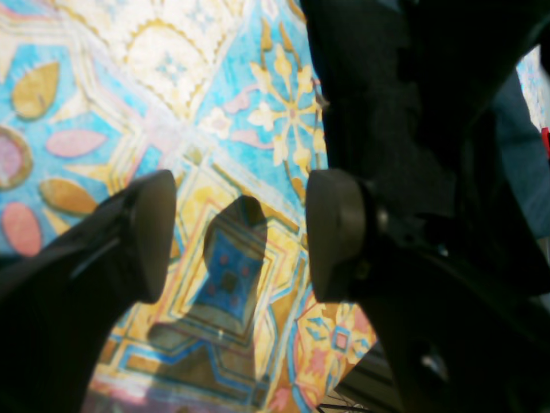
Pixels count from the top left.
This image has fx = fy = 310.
depth at the patterned table seen at x=166, y=74 - 11.6cm
depth at the point at x=268, y=179 - 15.0cm
depth at the point at x=98, y=273 - 6.8cm
depth at the point at x=366, y=69 - 17.3cm
depth at the point at x=406, y=310 - 7.6cm
depth at the point at x=99, y=192 - 9.9cm
the point at x=364, y=152 distance from viewpoint - 16.7cm
